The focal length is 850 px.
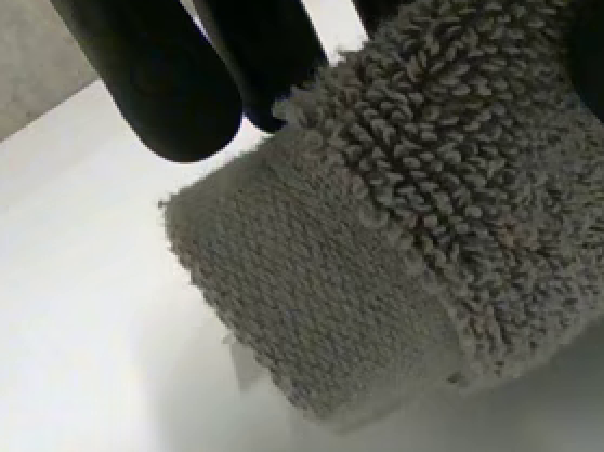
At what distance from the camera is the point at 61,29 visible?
58.8cm

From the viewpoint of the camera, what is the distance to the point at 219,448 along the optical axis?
0.209m

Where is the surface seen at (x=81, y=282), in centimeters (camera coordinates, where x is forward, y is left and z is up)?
(32.6, 7.9, -2.0)

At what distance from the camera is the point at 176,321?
0.266m

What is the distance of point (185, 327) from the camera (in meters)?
0.261

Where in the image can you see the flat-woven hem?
(317,301)

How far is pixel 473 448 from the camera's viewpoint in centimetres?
16.6

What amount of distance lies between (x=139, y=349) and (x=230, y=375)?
4.6 cm

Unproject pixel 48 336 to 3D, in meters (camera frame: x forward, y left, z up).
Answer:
(0.303, 0.083, -0.036)

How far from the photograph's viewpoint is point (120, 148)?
43.9 cm

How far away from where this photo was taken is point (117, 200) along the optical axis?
0.377m

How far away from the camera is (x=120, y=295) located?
0.986 feet
